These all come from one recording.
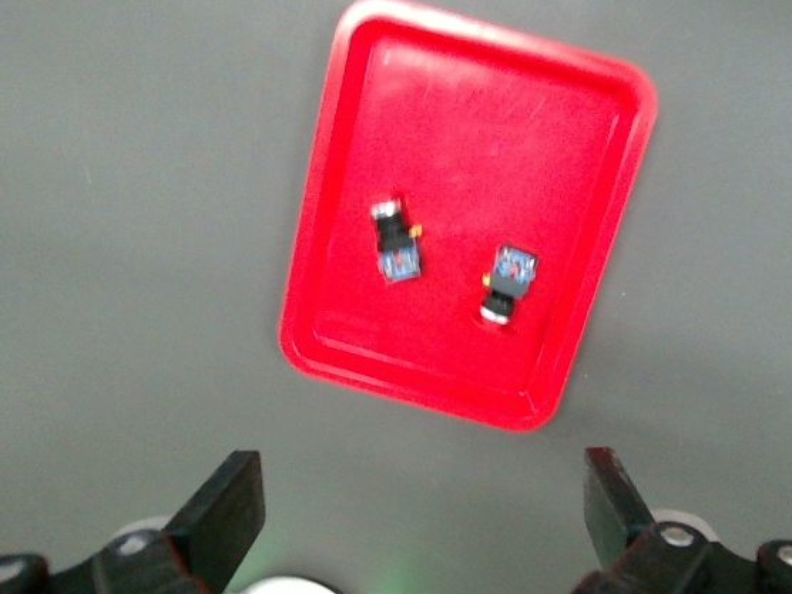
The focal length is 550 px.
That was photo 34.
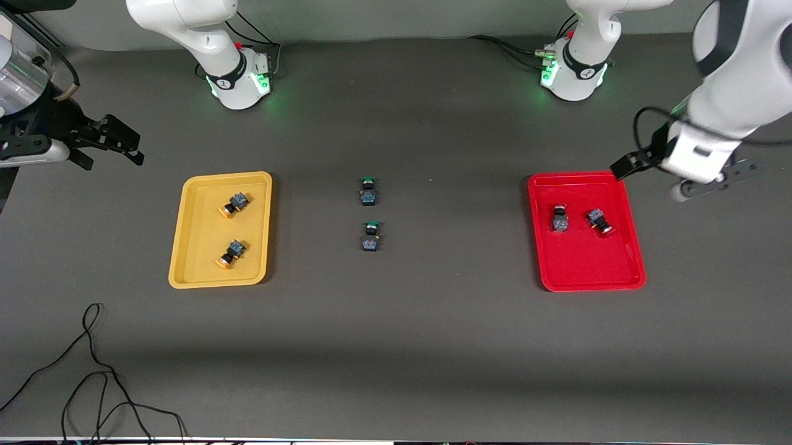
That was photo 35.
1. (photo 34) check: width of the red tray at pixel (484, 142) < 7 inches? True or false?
False.
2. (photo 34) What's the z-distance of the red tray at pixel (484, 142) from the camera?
18.8 inches.
